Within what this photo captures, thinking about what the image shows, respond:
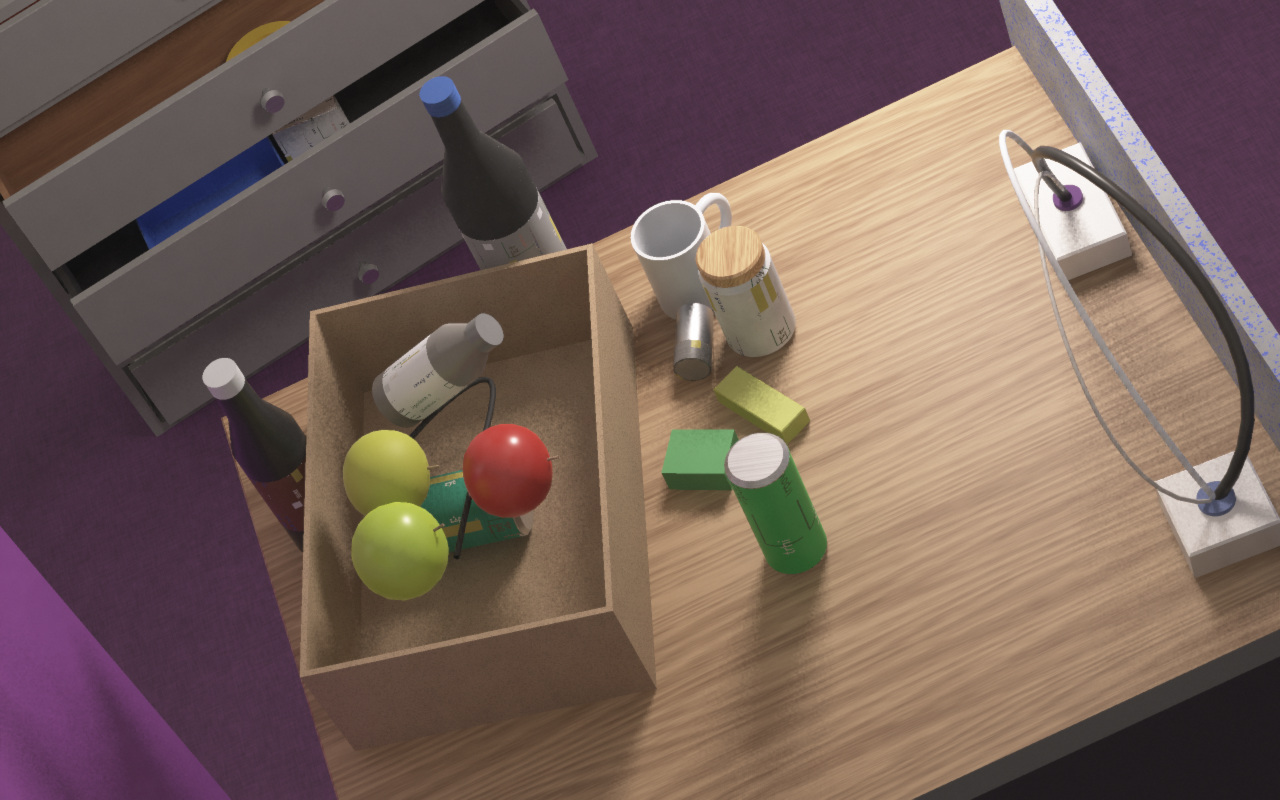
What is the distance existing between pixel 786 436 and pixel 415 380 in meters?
0.316

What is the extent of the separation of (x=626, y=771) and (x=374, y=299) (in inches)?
19.40

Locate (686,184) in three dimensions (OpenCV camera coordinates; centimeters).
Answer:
(6.1, -28.5, 366.8)

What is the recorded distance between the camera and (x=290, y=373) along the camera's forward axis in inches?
144.71

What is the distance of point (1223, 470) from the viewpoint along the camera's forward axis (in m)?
2.166

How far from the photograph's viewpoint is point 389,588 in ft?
7.267

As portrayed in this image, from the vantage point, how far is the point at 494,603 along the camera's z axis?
2336 mm

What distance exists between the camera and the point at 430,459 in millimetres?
2451

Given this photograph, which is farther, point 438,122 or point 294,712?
point 294,712

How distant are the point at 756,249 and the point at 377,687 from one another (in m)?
0.485

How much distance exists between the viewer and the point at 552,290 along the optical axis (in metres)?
2.423

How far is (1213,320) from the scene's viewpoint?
2.220 metres

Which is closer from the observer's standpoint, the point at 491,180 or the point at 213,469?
the point at 491,180

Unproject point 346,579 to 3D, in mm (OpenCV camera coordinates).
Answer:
(-249, 152, 2353)

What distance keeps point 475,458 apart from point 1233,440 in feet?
2.001

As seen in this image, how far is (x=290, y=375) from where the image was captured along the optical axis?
3673 millimetres

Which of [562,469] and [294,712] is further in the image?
[294,712]
